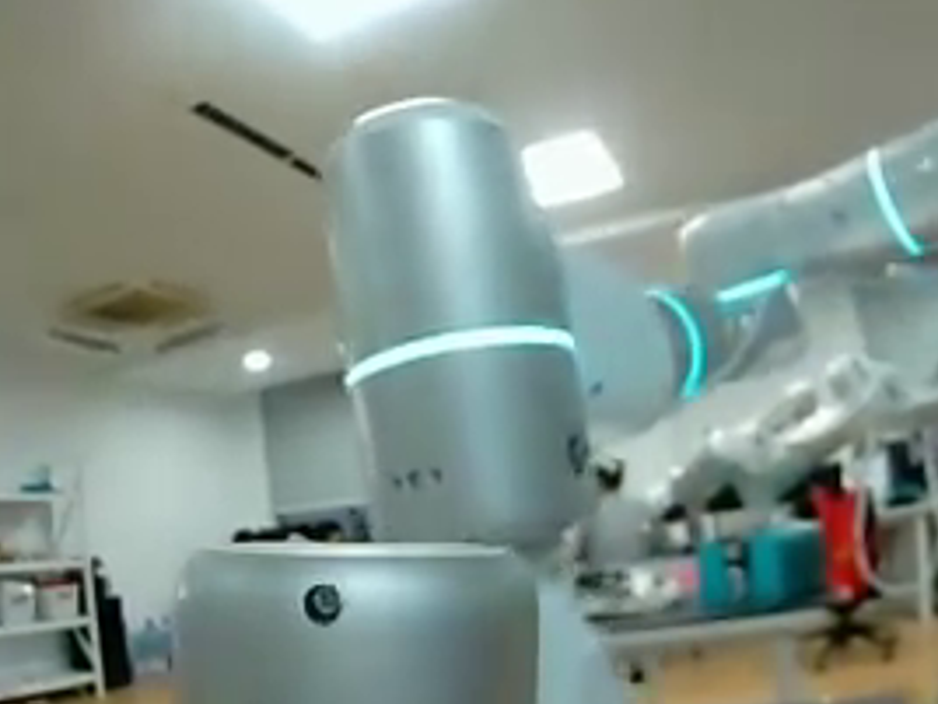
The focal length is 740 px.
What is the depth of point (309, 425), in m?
6.27
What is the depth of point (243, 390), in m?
6.60
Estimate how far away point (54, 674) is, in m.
4.70
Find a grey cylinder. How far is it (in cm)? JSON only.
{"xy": [463, 376], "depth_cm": 27.4}
